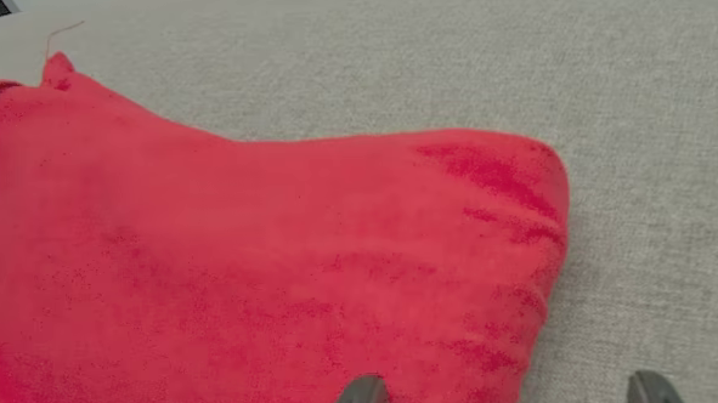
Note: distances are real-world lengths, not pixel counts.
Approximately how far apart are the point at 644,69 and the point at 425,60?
3.57 inches

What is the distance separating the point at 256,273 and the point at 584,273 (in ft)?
0.267

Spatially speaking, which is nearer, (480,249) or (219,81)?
(480,249)

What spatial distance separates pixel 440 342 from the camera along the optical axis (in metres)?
0.113

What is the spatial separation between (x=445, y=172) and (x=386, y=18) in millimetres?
195

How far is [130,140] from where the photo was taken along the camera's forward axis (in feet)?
0.621

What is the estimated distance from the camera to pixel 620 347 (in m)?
0.130

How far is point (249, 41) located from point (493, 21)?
5.05 inches

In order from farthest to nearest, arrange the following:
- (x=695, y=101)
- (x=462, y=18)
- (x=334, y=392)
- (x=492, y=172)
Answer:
(x=462, y=18) > (x=695, y=101) > (x=492, y=172) > (x=334, y=392)

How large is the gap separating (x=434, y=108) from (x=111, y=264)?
0.125 meters

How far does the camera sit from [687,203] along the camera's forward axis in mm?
157

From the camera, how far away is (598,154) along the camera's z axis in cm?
18.4

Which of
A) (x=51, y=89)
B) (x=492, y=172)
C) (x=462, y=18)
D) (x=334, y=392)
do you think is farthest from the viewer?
(x=462, y=18)

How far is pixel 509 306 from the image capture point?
0.118m

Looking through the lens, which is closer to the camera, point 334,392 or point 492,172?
point 334,392

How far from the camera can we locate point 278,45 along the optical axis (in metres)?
0.327

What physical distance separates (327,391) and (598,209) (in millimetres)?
97

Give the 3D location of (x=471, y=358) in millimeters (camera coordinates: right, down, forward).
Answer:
(21, 30, 111)

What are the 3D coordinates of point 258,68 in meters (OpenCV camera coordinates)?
(-0.044, -0.058, 0.310)

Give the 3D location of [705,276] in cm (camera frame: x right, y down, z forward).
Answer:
(8.6, 1.7, 13.7)

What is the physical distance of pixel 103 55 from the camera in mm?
396

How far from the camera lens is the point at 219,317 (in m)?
0.134
